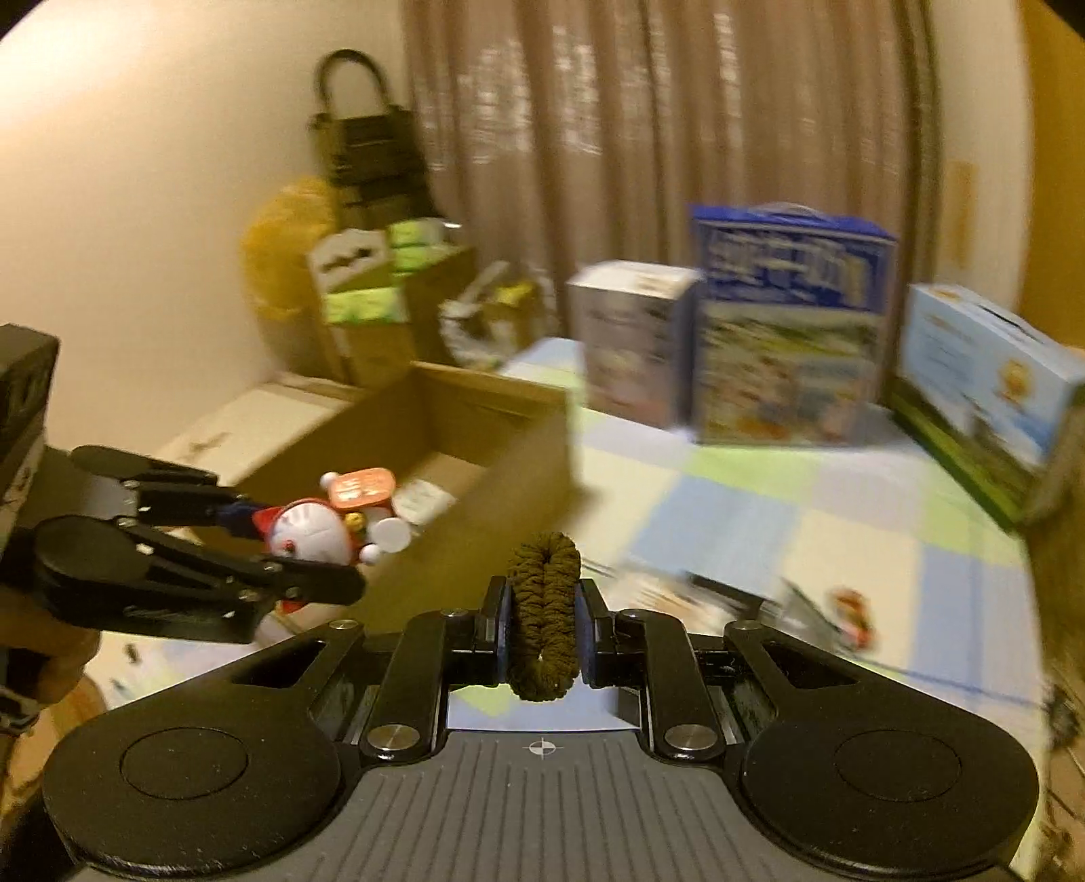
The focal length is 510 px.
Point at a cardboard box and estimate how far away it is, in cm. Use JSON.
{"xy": [630, 311], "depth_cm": 57.8}
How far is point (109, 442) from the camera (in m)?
1.218
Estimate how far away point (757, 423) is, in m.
0.577
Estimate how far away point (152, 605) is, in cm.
11.4
